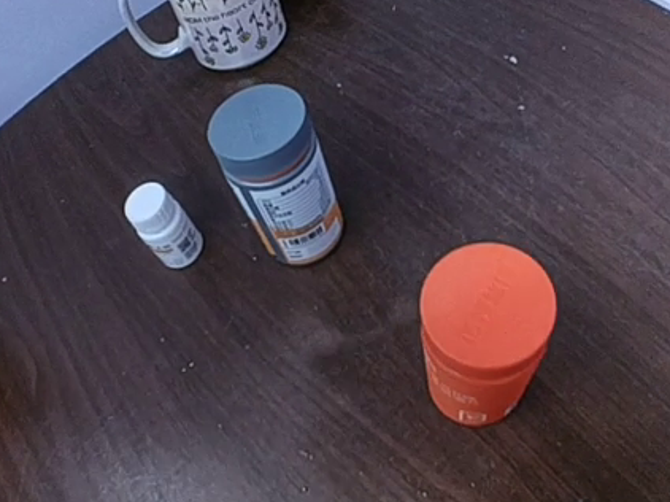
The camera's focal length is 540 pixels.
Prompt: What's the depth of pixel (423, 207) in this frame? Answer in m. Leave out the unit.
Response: 0.345

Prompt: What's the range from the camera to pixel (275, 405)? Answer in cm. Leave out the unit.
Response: 29.8

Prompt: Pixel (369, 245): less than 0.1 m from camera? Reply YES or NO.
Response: NO

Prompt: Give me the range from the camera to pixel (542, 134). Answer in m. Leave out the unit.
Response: 0.357

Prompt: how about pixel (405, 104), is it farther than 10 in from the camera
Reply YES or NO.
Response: YES

